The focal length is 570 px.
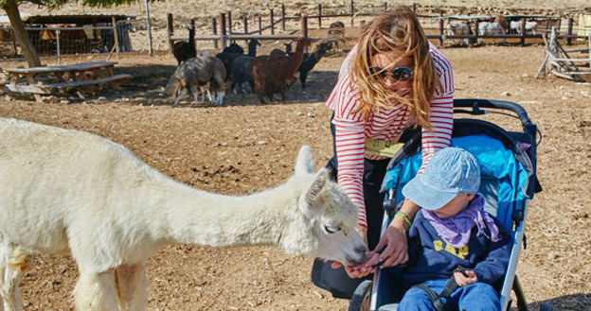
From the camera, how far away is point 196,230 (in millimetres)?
2729

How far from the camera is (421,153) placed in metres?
3.07

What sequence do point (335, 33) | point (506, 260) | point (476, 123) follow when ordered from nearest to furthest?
1. point (506, 260)
2. point (476, 123)
3. point (335, 33)

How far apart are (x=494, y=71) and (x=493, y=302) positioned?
14.7 metres

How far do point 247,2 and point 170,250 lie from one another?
4327cm

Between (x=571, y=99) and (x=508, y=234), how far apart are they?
31.1ft

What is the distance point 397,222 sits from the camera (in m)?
2.86

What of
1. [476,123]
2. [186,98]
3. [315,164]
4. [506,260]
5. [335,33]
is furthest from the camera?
[186,98]

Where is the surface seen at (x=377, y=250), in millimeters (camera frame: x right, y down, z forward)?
(399, 466, 2791)

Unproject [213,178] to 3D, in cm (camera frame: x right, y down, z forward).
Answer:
(-92, 26, 645)

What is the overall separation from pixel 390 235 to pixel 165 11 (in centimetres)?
4437

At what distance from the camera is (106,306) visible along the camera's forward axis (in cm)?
302

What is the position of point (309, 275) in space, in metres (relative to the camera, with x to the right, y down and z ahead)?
(0.11, 0.94, 4.46)

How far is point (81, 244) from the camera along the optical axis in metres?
2.91

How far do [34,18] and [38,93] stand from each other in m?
17.7

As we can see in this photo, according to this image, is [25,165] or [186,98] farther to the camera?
[186,98]

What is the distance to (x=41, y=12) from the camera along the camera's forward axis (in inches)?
1590

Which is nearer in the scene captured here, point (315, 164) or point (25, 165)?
point (25, 165)

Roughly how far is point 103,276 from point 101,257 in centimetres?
12

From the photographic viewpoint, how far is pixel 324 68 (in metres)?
17.8

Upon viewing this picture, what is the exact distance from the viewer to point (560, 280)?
4230 millimetres

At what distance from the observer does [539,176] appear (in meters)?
6.47

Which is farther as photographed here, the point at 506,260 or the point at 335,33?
the point at 335,33
